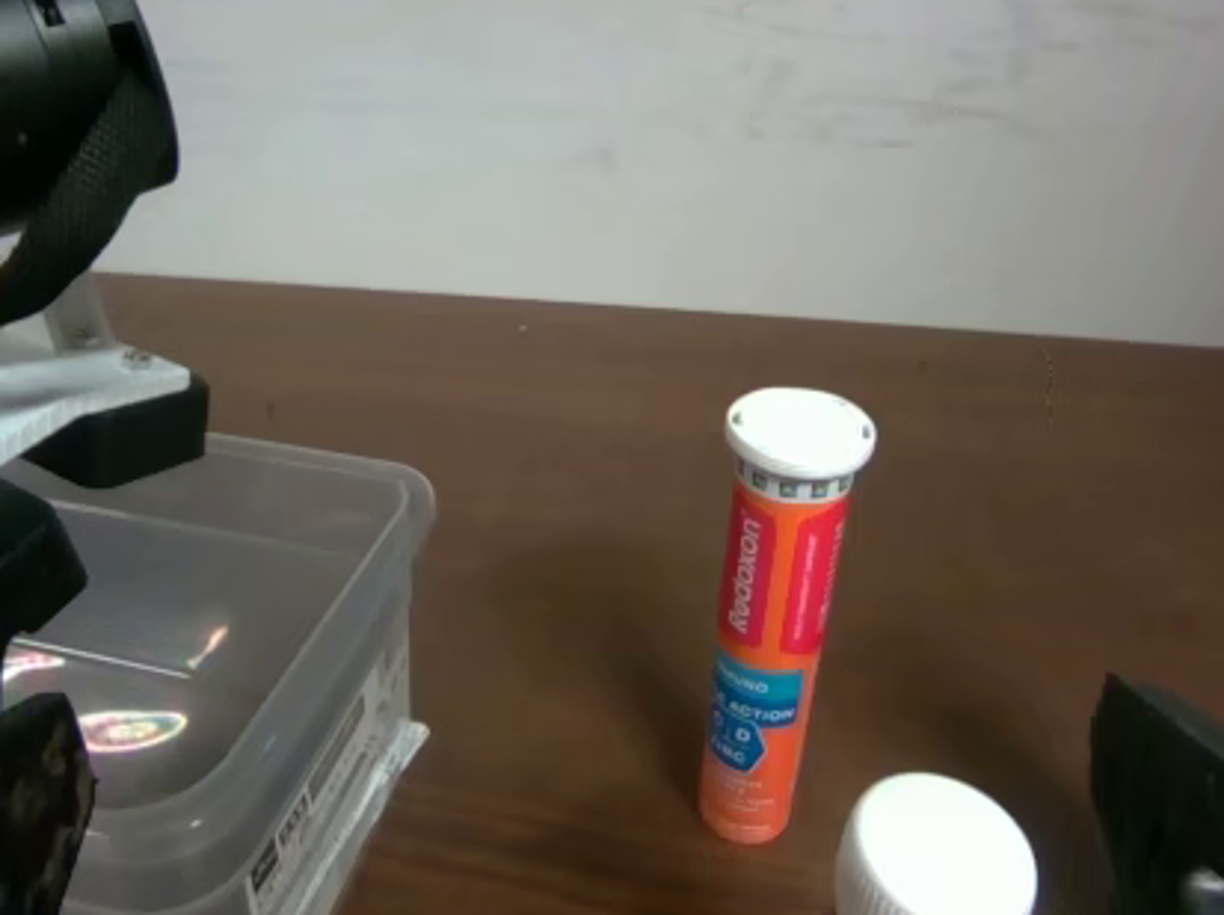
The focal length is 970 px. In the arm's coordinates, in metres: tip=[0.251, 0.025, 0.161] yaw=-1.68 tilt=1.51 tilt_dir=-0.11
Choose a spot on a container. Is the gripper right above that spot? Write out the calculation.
Container: at (801, 436)
Spot straight below the gripper: below the picture
Gap right in the picture ≈ 0.057 m
Gap up in the picture ≈ 0.122 m
Picture right, in the arm's axes = (cos(yaw), sin(yaw)) = (cos(-1.68), sin(-1.68)) = (-0.109, -0.994)
Picture up, in the arm's axes = (-sin(yaw), cos(yaw)) = (0.994, -0.109)
Move = gap right * picture right + gap up * picture up = 0.057 * (-0.109, -0.994) + 0.122 * (0.994, -0.109) = (0.115, -0.070) m
New position = tip + move = (0.251, 0.025) + (0.115, -0.070) = (0.366, -0.045) m
Length of the move = sqrt(0.115^2 + (-0.070)^2) = 0.135 m
Lined up (within 0.02 m)? 0.135 >= 0.02, so no
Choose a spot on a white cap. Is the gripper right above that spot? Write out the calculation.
White cap: at (932, 857)
Spot straight below the gripper: below the picture
Gap right in the picture ≈ 0.061 m
Gap up in the picture ≈ 0.032 m
Picture right, in the arm's axes = (cos(yaw), sin(yaw)) = (cos(-1.68), sin(-1.68)) = (-0.109, -0.994)
Picture up, in the arm's axes = (-sin(yaw), cos(yaw)) = (0.994, -0.109)
Move = gap right * picture right + gap up * picture up = 0.061 * (-0.109, -0.994) + 0.032 * (0.994, -0.109) = (0.025, -0.064) m
New position = tip + move = (0.251, 0.025) + (0.025, -0.064) = (0.276, -0.039) m
Length of the move = sqrt(0.025^2 + (-0.064)^2) = 0.069 m
Lined up (within 0.02 m)? 0.069 >= 0.02, so no
